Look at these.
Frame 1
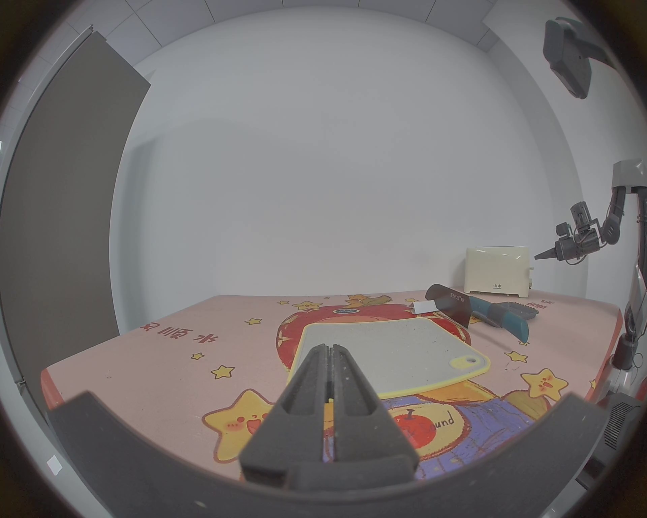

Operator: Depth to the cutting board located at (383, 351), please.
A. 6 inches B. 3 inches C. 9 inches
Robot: C.
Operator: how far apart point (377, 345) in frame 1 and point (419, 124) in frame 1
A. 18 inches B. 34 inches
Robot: B.
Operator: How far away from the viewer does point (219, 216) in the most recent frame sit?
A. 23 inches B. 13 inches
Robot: A.
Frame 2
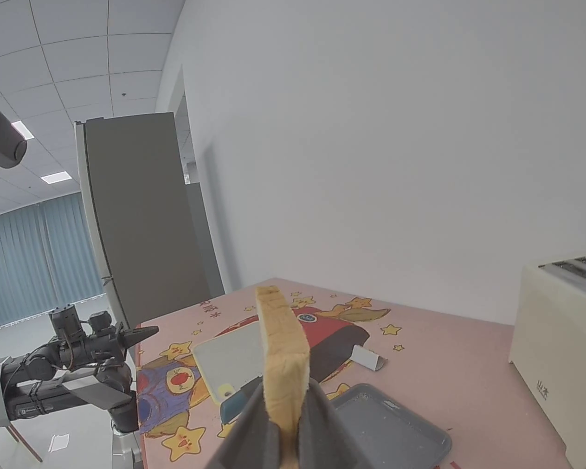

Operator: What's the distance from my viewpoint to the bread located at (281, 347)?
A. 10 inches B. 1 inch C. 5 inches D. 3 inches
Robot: D.
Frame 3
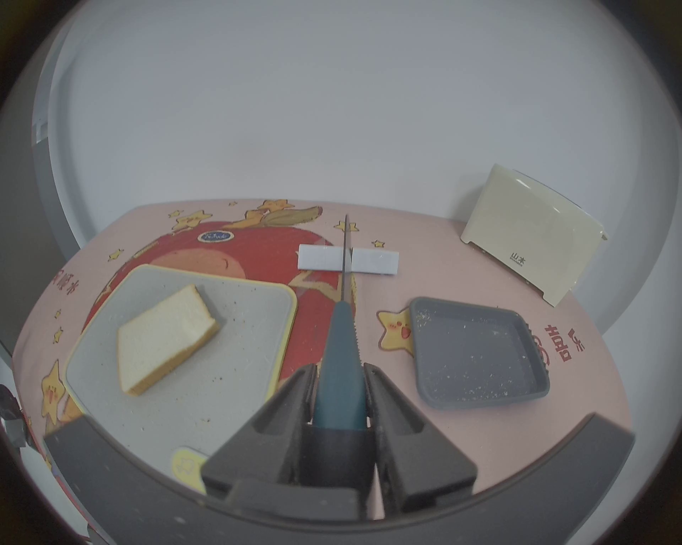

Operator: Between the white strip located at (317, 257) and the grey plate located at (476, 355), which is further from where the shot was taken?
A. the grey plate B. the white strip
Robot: B.
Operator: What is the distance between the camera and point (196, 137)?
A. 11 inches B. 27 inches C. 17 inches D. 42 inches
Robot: A.
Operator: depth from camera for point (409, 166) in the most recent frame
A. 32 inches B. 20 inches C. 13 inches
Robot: C.
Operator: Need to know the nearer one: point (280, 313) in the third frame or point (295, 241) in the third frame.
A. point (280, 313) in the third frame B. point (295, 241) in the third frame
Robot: A.
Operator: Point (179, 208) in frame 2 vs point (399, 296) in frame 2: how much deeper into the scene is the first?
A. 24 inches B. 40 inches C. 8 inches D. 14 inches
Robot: A.
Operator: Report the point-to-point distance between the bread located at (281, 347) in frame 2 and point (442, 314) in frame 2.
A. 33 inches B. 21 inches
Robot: B.
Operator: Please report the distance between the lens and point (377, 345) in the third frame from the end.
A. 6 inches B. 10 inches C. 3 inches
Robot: B.
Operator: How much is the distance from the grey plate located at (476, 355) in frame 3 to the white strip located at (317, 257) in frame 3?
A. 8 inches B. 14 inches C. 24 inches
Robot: A.
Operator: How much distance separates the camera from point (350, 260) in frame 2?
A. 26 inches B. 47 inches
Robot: A.
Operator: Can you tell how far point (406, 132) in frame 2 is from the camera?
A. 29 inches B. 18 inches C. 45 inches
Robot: B.
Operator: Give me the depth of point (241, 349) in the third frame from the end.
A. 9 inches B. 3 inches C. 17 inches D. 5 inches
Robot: A.
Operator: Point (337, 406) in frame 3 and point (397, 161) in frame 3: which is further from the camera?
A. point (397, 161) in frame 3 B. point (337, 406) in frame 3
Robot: A.
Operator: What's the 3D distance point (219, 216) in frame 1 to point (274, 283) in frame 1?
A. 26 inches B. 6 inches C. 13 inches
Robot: C.
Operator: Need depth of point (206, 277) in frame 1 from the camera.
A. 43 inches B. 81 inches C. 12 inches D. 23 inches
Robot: D.
